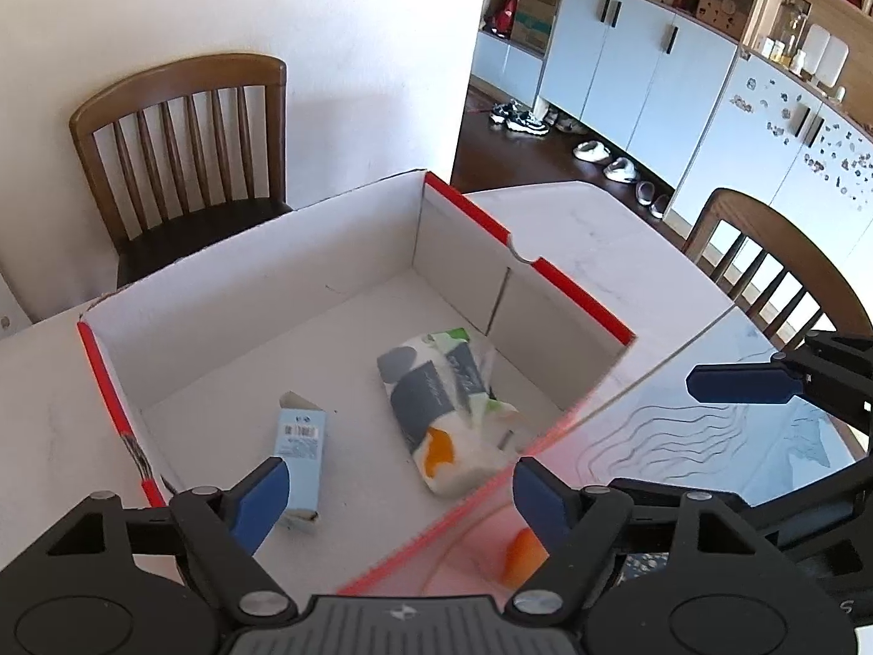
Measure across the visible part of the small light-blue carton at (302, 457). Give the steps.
Actual size: about 3.0 cm
Endpoints: (274, 455), (322, 459)
Apparent size = sqrt((322 - 274)^2 + (459 - 455)^2) = 48 px
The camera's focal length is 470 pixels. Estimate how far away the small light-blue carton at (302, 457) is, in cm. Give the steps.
Distance from the camera = focal length * actual size / apparent size = 470 * 3.0 / 48 = 29.4 cm
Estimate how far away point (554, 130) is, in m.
2.348
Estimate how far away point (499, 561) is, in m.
0.281
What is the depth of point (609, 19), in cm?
163.8
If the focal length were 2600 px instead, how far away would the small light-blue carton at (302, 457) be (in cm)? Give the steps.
Distance from the camera = focal length * actual size / apparent size = 2600 * 3.0 / 48 = 162.5 cm
